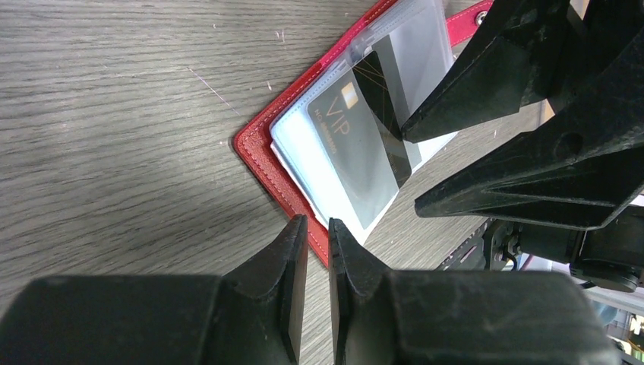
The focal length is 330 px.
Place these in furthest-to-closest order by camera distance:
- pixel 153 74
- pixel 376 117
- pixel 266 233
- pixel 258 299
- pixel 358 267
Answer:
1. pixel 376 117
2. pixel 266 233
3. pixel 153 74
4. pixel 358 267
5. pixel 258 299

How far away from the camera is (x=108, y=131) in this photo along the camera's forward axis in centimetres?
10.4

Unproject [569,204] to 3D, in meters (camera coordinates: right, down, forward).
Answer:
(0.112, 0.009, 0.147)

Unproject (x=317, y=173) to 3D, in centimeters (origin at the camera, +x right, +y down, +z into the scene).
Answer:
(-0.2, -0.5, 15.7)

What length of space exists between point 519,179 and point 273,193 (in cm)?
10.5

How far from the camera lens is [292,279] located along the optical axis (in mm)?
84

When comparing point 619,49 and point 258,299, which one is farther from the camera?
point 619,49

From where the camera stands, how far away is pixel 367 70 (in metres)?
0.17

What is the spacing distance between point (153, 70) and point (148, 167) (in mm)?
33

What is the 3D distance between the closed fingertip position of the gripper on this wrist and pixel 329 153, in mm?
36

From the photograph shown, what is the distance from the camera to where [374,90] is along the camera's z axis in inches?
6.88

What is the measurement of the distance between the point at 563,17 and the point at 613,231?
0.32m

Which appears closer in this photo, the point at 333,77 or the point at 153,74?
the point at 153,74

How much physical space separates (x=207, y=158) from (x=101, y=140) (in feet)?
0.12

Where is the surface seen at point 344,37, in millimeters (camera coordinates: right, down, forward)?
(11, -74, 165)

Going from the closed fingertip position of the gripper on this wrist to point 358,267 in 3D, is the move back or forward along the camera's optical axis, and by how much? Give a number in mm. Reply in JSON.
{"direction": "back", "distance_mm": 62}

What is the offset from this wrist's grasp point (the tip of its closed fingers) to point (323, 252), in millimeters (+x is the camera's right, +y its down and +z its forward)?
(4, 20, 31)

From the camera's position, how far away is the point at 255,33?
133 millimetres

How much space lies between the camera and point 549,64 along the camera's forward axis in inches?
6.06

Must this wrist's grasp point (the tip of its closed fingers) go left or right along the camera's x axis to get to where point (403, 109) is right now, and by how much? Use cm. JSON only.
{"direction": "right", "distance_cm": 5.1}

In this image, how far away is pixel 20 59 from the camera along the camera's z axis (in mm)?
87

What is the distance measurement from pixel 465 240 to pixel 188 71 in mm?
308

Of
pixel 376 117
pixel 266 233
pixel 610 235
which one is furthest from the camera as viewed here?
pixel 610 235

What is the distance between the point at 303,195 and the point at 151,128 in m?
0.07

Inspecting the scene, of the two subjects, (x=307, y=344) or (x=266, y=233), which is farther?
(x=307, y=344)

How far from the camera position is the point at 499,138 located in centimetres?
35.2

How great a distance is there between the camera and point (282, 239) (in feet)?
0.37
